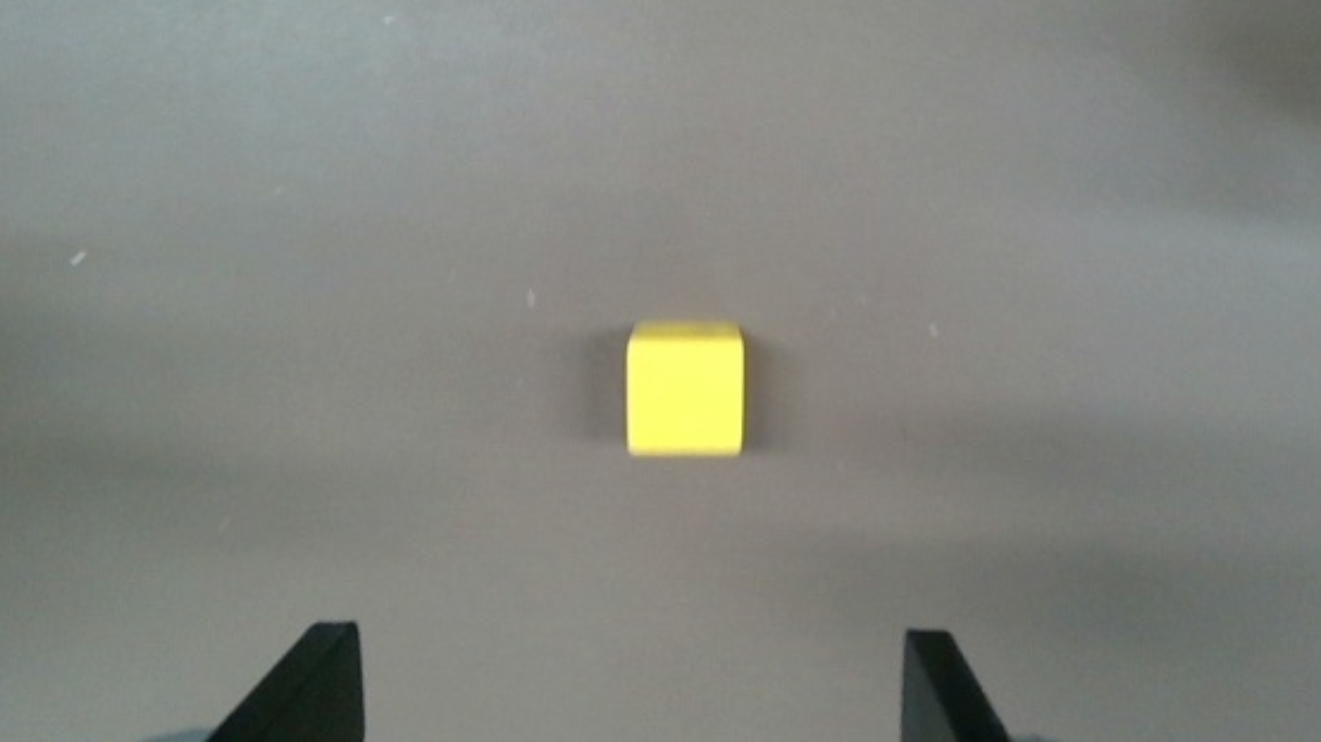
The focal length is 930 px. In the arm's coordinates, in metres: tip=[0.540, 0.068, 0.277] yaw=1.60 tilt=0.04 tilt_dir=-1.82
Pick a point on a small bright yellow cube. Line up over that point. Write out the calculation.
Small bright yellow cube: pixel (683, 366)
Where the gripper would land: (690, 396)
Offset right in the image: about -0.004 m
Offset up in the image: about 0.013 m
Image right, in the arm's axes = (cos(yaw), sin(yaw)) = (cos(1.60), sin(1.60)) = (-0.029, 1.000)
Image up, in the arm's axes = (-sin(yaw), cos(yaw)) = (-1.000, -0.029)
Move = offset right * image right + offset up * image up = -0.004 * (-0.029, 1.000) + 0.013 * (-1.000, -0.029) = (-0.013, -0.004) m
Goal = tip + move = (0.540, 0.068) + (-0.013, -0.004) = (0.527, 0.064) m
Distance to move = sqrt((-0.013)^2 + (-0.004)^2) = 0.014 m
Lined up to begin with (within 0.02 m)? 0.014 < 0.02, so yes
